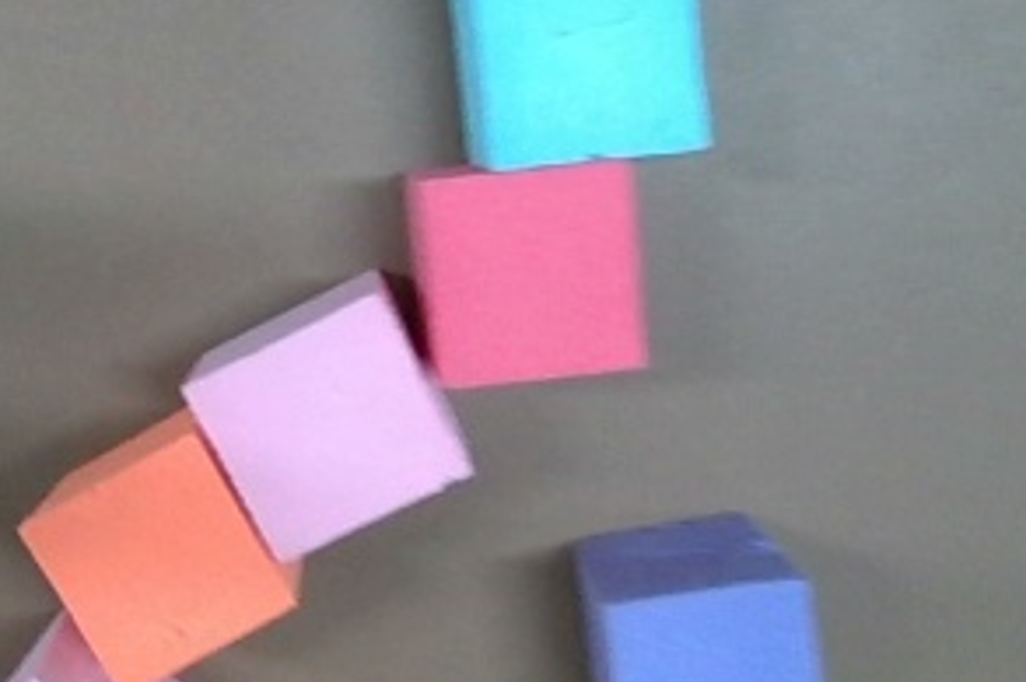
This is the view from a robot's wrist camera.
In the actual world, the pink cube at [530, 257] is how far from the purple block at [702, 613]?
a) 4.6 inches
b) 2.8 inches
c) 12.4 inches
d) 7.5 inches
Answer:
a
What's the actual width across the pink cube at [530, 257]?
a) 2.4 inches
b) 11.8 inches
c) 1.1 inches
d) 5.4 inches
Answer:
a
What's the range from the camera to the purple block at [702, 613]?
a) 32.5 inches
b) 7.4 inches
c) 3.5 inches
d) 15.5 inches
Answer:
d
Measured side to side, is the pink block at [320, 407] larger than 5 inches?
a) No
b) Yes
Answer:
a
